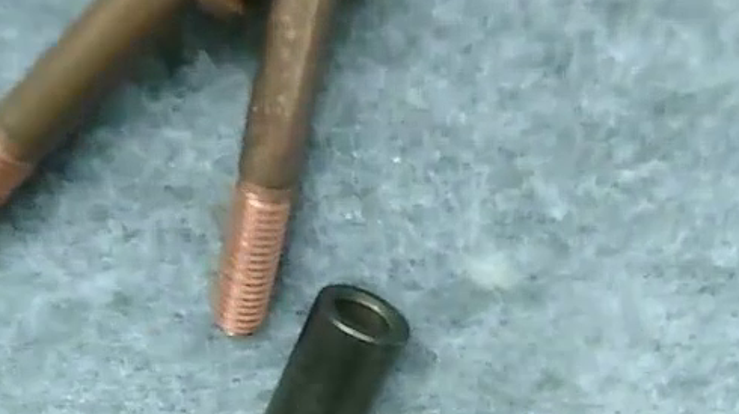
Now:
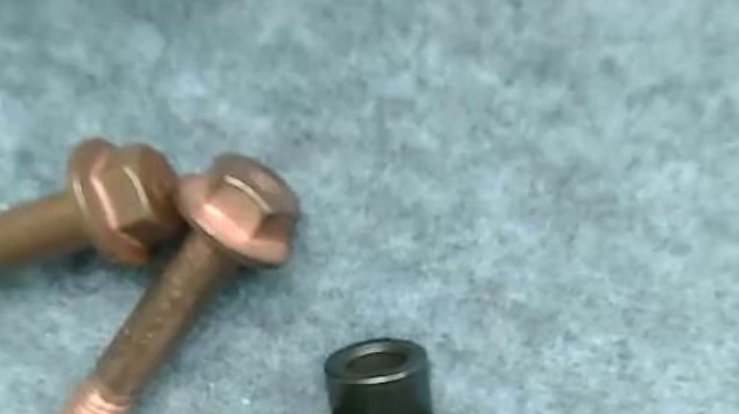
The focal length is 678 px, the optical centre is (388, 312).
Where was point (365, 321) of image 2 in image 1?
[498, 6]
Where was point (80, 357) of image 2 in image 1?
[212, 176]
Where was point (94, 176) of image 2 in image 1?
out of view
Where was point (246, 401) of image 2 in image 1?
[397, 159]
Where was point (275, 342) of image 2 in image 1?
[407, 74]
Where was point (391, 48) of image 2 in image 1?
out of view
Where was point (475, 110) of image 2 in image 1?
out of view
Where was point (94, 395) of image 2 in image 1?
[250, 200]
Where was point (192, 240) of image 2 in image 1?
out of view
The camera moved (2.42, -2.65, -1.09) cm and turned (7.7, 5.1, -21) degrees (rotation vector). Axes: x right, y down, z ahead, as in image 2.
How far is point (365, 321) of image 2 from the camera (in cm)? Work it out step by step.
Same point in image 1: (498, 6)
Lens distortion: small
Without the rotation = (498, 6) rotated by (-7.7, -5.1, 21) degrees = (514, 157)
Parallax in y = 157 − 321 = -164 px
Pixels from centre = 157 − 312 = -155 px
Depth = (focal length × move down − pixels from centre × move ahead) / parallax = (678 × (-2.65) − (-155) × (-1.09)) / (-164) = (-1796.7 − 168.95) / (-164) = -1965.65 / (-164) = 12.0 cm
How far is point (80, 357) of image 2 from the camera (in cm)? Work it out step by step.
Same point in image 1: (212, 176)
Lens distortion: small
Without the rotation = (212, 176) rotated by (-7.7, -5.1, 21) degrees = (197, 200)
Parallax in y = 200 − 357 = -157 px
Pixels from centre = 200 − 312 = -112 px
Depth = (focal length × move down − pixels from centre × move ahead) / parallax = (678 × (-2.65) − (-112) × (-1.09)) / (-157) = (-1796.7 − 122.08) / (-157) = -1918.78 / (-157) = 12.2 cm
